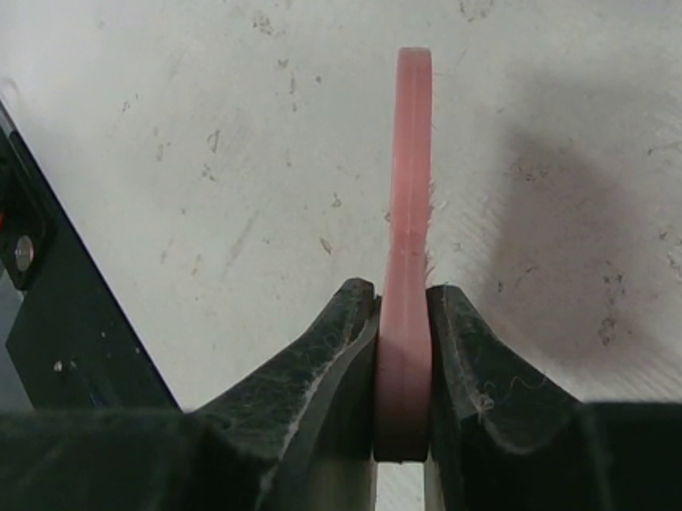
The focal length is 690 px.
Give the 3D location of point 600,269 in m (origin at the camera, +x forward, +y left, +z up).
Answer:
(0.265, -0.104, -0.006)

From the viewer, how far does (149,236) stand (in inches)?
19.20

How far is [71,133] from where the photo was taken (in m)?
0.57

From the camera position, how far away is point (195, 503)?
3.7cm

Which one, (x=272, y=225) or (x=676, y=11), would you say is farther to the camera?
(x=272, y=225)

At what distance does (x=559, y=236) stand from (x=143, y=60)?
1.157 ft

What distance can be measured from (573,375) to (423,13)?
18.7cm

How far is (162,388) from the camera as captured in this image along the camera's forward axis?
0.47m

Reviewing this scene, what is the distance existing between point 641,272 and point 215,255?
0.26 m

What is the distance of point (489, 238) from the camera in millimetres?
301

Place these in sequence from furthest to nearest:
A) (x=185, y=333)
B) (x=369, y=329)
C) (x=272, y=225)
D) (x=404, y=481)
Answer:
(x=185, y=333)
(x=272, y=225)
(x=404, y=481)
(x=369, y=329)

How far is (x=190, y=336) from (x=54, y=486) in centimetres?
42.6

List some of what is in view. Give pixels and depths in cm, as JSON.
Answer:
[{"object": "brush handle", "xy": [409, 201], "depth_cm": 16.4}]

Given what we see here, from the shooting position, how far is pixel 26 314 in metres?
0.60

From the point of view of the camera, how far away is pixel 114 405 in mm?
503

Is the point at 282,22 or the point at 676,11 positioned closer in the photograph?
the point at 676,11

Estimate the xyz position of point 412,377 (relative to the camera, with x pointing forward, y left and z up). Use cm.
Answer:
(11.6, -1.2, -2.0)

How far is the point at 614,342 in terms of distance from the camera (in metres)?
0.26
